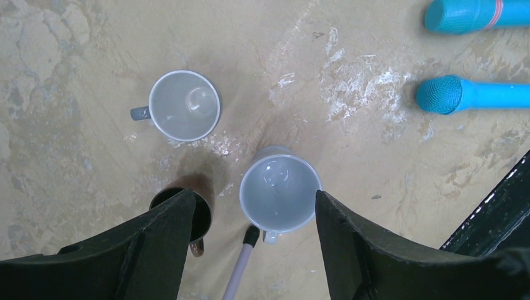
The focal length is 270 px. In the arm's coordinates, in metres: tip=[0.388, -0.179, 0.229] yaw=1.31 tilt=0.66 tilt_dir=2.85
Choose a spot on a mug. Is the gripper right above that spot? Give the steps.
Mug: at (280, 184)
Spot straight below the gripper: (258, 141)
Gap right in the image ≈ 0.030 m
Gap up in the image ≈ -0.053 m
Image right, in the arm's axes = (cos(yaw), sin(yaw)) = (cos(1.31), sin(1.31)) = (0.258, 0.966)
Image up, in the arm's axes = (-sin(yaw), cos(yaw)) = (-0.966, 0.258)
Move = gap right · image right + gap up · image up = 0.030 · (0.258, 0.966) + (-0.053) · (-0.966, 0.258) = (0.059, 0.015) m
New position = tip + move = (0.388, -0.179) + (0.059, 0.015) = (0.447, -0.164) m
Distance to move = √(0.059² + 0.015²) = 0.061 m
Lined up (within 0.02 m)? 0.061 ≥ 0.02, so no
